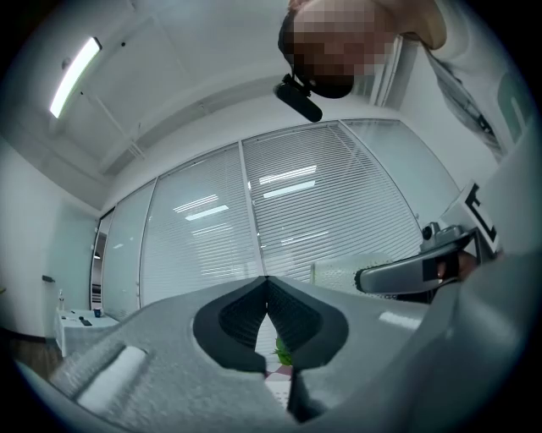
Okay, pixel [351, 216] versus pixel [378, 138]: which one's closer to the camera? Pixel [351, 216], I think.
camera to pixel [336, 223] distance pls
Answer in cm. 75.1 cm or so.
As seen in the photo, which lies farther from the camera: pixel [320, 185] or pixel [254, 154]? Pixel [254, 154] is the farther one.
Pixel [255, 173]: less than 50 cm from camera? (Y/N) N
